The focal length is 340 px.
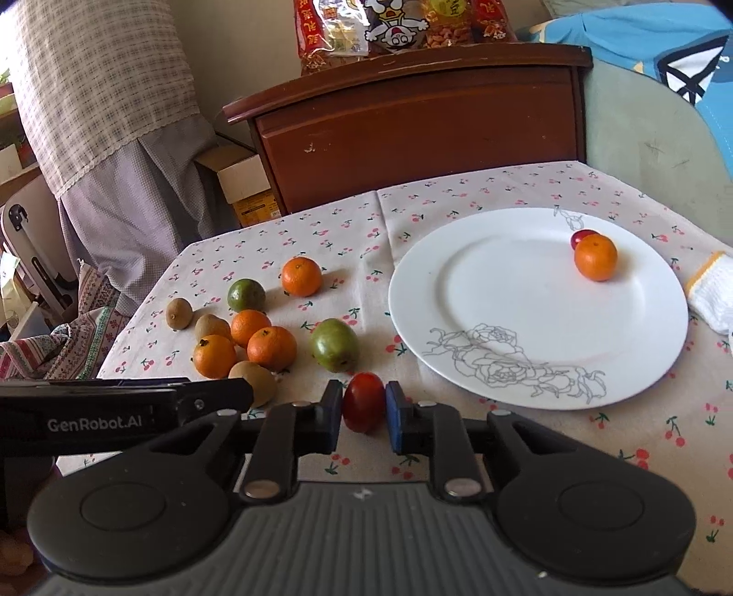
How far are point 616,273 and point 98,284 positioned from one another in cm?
71.9

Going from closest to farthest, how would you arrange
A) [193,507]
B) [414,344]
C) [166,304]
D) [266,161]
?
[193,507] → [414,344] → [166,304] → [266,161]

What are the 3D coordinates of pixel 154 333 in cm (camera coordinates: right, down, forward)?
(-20.3, 2.5, 29.0)

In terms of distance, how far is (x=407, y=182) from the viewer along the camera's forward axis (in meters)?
0.429

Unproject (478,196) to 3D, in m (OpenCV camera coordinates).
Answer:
(0.123, -0.118, 0.333)

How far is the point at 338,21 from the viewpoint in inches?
16.69

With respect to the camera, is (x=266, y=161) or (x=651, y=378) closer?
(x=651, y=378)

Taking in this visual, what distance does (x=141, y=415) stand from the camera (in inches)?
3.72

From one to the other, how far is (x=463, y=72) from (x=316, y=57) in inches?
11.92

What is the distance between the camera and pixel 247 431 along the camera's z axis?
3.36 inches

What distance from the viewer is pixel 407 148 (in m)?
0.403

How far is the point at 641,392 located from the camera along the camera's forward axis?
0.126m

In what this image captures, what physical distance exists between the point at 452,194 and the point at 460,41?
1.098 feet

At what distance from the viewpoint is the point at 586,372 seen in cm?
13.9

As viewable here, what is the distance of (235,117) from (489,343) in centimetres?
41.1

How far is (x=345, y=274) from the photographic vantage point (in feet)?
0.923

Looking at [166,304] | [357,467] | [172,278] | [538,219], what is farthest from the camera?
[172,278]

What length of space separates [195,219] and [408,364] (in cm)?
53.2

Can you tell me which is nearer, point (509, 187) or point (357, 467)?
point (357, 467)

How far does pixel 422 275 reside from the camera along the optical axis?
0.237 metres

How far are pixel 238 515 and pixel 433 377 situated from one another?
0.143 metres

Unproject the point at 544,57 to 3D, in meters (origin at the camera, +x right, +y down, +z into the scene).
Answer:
(0.227, -0.312, 0.292)
